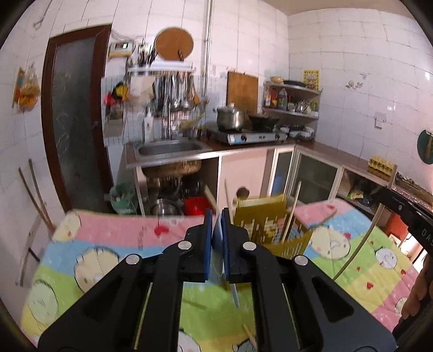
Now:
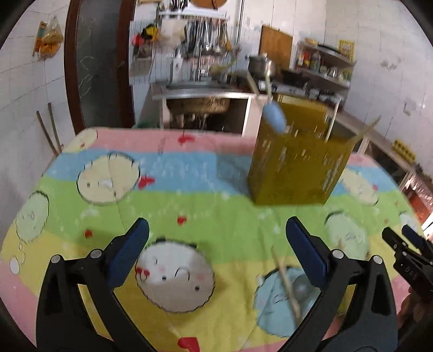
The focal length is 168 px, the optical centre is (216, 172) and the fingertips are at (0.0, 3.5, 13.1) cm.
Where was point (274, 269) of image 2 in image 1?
[245, 339]
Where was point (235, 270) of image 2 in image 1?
[215, 343]
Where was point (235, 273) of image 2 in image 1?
[215, 345]
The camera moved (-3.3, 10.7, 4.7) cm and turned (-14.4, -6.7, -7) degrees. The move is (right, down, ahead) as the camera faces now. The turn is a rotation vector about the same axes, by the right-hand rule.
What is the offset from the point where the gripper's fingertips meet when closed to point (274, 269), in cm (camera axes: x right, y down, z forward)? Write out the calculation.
Match in image 1: (245, 339)
Lens distortion: too large to triangulate
Depth ≈ 17.8 cm
Right of the camera ≈ 7.4 cm
Down from the camera ≈ 12.3 cm
From the fingertips = (right, down, depth) - fingertips = (7.4, 12.3, 17.8) - (0.0, 3.5, 13.1) = (7.4, 8.8, 4.7) cm
Between the fingers? no
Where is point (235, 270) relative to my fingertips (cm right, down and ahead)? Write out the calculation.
Match in image 1: (215, 343)
Lens distortion: too large to triangulate
Depth ≈ 17.7 cm
Right of the camera ≈ 2.3 cm
Down from the camera ≈ 11.8 cm
From the fingertips = (right, down, depth) - fingertips = (2.3, 11.8, 17.7) - (0.0, 3.5, 13.1) = (2.3, 8.3, 4.6) cm
Between the fingers? no
